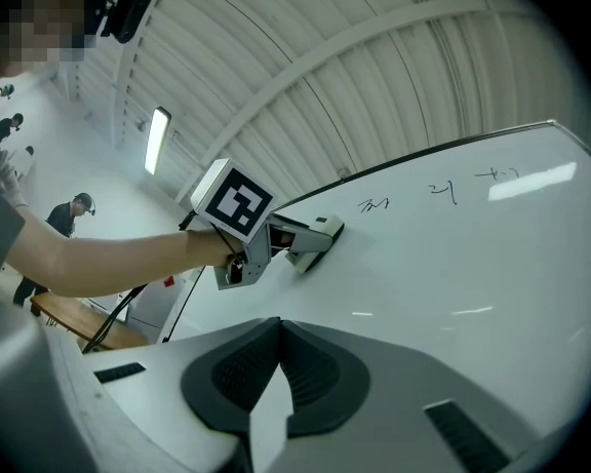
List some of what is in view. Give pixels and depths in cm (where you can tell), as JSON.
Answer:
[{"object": "eraser", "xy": [330, 228], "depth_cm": 25.7}, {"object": "board", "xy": [489, 322]}]

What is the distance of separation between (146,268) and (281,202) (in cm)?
206.8

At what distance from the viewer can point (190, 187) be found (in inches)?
78.49

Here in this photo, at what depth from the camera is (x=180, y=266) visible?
0.504 ft

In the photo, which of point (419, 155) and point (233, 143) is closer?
point (419, 155)

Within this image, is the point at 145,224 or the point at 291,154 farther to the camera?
the point at 145,224

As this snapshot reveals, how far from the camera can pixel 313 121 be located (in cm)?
120.6

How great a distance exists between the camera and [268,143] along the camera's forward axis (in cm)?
145.6

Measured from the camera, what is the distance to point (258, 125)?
1.318 m

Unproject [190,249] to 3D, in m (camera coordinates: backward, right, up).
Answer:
(-0.156, -0.121, -0.014)

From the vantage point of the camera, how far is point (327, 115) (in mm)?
1129

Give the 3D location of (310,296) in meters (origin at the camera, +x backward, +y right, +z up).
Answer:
(-0.231, 0.024, -0.092)

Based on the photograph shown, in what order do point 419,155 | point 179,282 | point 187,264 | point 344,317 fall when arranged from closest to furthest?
point 187,264, point 344,317, point 419,155, point 179,282

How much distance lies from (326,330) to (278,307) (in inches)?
7.44

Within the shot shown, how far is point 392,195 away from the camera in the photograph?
0.247 meters

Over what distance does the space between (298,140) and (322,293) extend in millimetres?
1535

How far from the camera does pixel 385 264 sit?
0.189 meters

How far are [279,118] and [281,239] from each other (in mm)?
1507
